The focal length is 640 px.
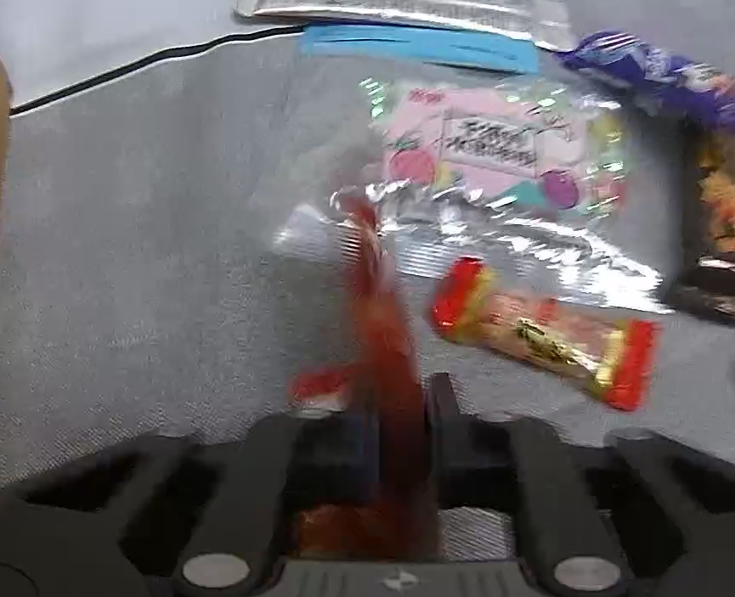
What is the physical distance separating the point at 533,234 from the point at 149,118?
164mm

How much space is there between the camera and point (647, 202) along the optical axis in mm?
227

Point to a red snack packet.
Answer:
[385,346]

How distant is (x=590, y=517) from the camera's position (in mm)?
72

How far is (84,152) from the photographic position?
0.799 feet

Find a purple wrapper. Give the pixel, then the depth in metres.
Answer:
(677, 80), 0.221 metres

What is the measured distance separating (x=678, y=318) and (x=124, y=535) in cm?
19.3

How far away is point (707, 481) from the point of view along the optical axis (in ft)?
0.258

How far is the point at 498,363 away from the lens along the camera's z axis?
19.7 centimetres

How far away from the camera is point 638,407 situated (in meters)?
0.188

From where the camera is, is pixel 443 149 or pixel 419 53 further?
pixel 419 53

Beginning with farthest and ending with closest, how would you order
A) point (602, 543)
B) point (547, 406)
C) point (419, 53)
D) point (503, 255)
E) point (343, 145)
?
point (419, 53) → point (343, 145) → point (503, 255) → point (547, 406) → point (602, 543)

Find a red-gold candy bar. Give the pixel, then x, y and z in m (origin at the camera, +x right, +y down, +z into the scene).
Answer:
(541, 335), at (0.054, 0.012, 0.194)

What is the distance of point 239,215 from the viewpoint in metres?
0.224

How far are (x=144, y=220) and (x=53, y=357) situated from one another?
0.061 metres

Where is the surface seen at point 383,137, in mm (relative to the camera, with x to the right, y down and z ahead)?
(5, -57, 221)

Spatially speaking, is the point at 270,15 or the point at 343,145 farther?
the point at 270,15

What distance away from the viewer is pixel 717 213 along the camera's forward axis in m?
0.207

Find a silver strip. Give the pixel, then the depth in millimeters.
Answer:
(397, 3), 273 millimeters

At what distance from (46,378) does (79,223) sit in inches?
2.51

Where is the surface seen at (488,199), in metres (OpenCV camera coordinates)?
(0.041, -0.034, 0.215)
